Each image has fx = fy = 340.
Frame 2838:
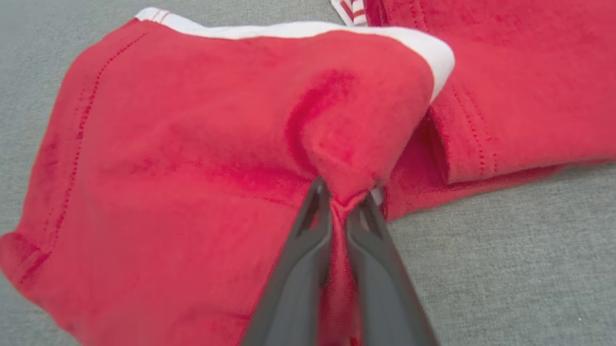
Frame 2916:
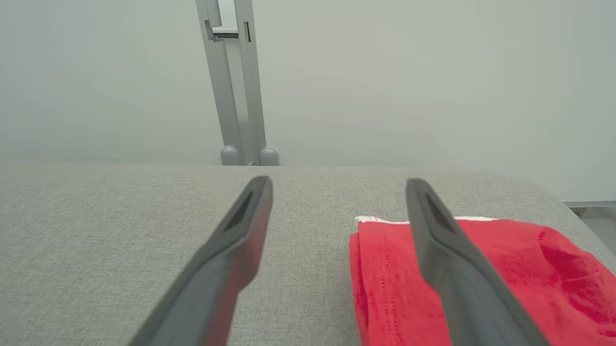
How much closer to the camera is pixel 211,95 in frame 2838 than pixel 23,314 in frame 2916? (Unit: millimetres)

134 mm

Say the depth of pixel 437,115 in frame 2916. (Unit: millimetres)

697 mm

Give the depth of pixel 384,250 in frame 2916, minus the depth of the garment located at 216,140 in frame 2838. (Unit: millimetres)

113 mm

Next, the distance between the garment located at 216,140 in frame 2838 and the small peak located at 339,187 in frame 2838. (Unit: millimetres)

48 mm

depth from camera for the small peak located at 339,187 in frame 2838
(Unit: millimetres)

96 mm

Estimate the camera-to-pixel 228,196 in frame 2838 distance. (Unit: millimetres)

117 mm

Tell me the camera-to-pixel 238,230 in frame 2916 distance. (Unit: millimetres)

88 mm

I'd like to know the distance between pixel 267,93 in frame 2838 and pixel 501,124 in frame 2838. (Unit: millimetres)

90 mm

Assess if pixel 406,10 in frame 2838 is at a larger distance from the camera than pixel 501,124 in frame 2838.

Yes

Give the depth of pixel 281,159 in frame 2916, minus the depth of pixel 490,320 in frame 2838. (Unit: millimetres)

644 mm

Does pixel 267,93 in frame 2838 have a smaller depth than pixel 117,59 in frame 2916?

Yes

